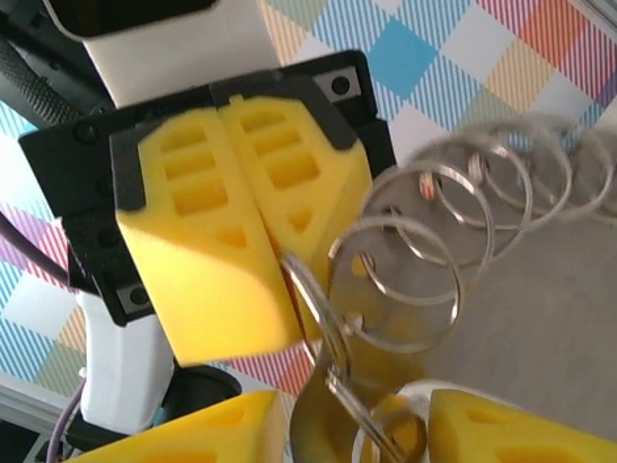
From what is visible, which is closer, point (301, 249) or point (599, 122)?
point (301, 249)

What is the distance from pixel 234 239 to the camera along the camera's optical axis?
9.1 cm

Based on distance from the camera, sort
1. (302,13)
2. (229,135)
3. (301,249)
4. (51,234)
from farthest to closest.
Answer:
(51,234)
(302,13)
(229,135)
(301,249)

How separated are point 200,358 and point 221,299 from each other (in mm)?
18

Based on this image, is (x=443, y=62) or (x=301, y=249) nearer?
(x=301, y=249)

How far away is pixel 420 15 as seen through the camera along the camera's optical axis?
73.3cm

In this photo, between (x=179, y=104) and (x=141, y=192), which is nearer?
(x=141, y=192)

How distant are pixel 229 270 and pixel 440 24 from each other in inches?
29.61

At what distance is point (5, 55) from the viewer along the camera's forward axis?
20.1 centimetres

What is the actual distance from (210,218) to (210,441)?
0.126 ft

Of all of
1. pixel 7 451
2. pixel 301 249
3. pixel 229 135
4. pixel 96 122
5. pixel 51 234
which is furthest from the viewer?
pixel 7 451

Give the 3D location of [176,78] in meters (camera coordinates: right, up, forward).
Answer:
(-0.038, 0.045, 0.152)

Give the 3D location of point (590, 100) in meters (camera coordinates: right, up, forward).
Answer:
(0.456, 0.213, 0.798)

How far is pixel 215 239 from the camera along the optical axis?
9.0cm

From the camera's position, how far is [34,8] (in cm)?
19.4

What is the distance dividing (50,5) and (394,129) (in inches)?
27.24

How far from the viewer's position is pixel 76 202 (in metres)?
0.146

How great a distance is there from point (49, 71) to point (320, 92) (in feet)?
0.429

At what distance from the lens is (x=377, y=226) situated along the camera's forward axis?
0.319 feet

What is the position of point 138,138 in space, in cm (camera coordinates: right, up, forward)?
(-3.9, 2.2, 12.2)

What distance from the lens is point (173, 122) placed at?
125 millimetres

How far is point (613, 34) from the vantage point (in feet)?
2.495

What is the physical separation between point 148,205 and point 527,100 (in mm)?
808
